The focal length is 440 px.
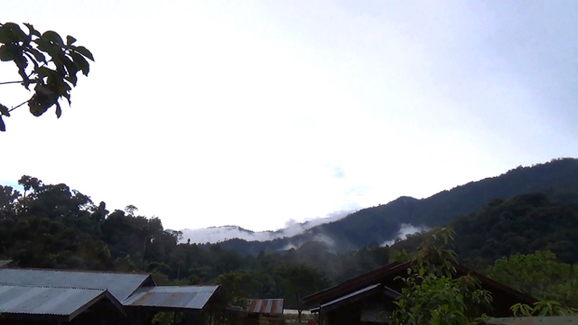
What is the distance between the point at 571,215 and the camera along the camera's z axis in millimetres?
34875

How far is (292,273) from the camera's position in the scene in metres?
45.0

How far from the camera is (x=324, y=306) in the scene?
9.31 metres

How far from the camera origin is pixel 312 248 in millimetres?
77812

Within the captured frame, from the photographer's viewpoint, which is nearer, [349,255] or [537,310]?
[537,310]

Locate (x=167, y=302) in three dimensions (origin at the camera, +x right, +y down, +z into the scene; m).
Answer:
(-4.56, 5.28, 16.59)

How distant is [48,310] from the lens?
14.3 metres

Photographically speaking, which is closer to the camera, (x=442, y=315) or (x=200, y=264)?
(x=442, y=315)

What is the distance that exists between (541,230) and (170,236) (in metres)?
42.4

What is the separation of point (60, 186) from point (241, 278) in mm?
28527

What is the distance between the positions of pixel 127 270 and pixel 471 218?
32524 mm

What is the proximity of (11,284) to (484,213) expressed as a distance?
128 ft

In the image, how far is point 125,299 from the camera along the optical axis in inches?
682

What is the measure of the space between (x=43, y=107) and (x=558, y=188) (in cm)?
7018

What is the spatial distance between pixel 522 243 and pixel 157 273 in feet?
90.8

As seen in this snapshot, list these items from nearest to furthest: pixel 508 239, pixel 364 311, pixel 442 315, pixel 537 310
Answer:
pixel 442 315
pixel 537 310
pixel 364 311
pixel 508 239

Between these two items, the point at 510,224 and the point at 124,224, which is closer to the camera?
the point at 510,224

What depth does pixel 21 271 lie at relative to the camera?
20.7 metres

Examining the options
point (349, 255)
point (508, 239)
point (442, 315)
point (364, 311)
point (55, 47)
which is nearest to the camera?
point (55, 47)

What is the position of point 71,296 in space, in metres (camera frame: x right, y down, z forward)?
(-7.71, 4.76, 15.67)

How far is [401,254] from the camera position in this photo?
34.9ft

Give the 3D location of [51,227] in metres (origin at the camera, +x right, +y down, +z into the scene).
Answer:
(-18.35, 5.00, 34.19)

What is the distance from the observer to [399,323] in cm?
403
